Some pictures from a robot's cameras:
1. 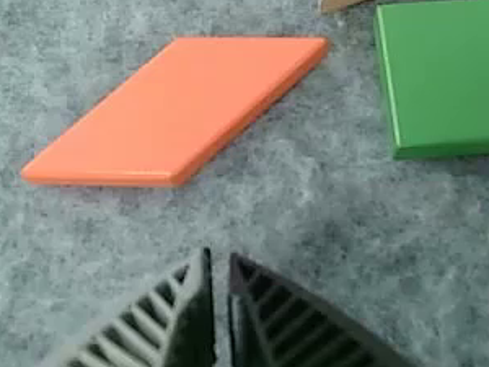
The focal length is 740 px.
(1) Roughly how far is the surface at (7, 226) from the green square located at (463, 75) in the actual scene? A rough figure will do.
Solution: around 10 centimeters
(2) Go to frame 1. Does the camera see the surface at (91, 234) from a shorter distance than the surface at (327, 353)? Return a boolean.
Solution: false
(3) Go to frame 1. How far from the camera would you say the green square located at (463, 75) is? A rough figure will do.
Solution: around 15 centimeters
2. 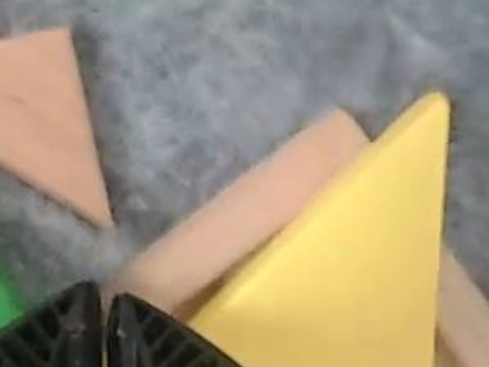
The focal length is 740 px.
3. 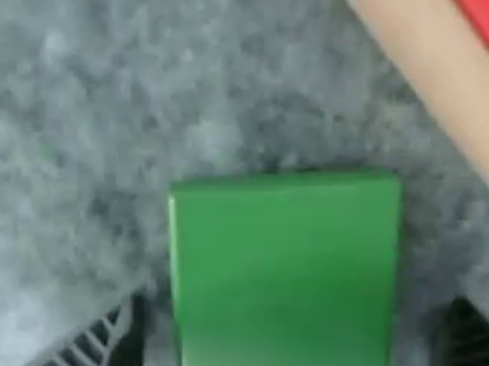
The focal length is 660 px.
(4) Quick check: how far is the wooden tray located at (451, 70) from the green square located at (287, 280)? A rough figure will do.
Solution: around 4 centimeters
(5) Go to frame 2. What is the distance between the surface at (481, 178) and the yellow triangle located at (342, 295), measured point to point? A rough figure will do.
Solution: around 4 centimeters
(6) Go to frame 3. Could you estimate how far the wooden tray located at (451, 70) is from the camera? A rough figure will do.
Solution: around 9 centimeters
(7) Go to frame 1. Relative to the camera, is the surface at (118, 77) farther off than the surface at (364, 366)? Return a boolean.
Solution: true
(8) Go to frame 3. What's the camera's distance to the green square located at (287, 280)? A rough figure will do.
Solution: around 10 centimeters
